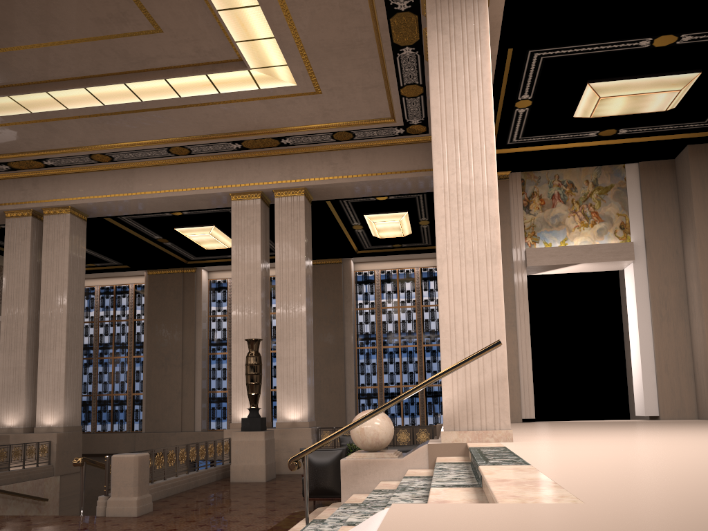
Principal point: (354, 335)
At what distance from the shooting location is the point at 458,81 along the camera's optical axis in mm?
6892

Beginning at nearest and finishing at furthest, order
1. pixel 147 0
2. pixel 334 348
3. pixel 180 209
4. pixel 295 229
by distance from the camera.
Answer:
pixel 147 0 → pixel 295 229 → pixel 180 209 → pixel 334 348

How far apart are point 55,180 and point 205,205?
3612 mm

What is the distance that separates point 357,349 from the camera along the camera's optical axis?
20.7 metres

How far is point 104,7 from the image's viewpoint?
30.1 ft

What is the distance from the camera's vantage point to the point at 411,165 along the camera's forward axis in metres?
13.4

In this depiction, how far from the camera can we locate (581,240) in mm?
12859

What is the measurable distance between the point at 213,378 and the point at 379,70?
13.4 metres

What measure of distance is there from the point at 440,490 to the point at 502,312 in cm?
311

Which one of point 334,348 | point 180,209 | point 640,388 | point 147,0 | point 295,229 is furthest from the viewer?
point 334,348

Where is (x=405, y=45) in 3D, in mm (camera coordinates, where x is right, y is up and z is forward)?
(842, 4743, 9958)

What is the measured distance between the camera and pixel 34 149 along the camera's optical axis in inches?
540

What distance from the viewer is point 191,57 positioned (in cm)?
1052

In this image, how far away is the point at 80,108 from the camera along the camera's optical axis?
1194 centimetres

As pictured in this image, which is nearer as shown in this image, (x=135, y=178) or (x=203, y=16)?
(x=203, y=16)

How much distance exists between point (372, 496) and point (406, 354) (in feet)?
49.7

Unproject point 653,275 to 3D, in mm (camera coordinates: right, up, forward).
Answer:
(6150, 1229, 12499)

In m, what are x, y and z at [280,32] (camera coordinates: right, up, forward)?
(-1.17, 4.81, 9.68)

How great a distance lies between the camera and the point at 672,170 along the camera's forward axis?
12684mm

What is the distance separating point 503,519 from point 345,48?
383 inches

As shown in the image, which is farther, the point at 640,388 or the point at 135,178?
the point at 135,178

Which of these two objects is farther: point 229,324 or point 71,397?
point 229,324

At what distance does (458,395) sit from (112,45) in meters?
8.33
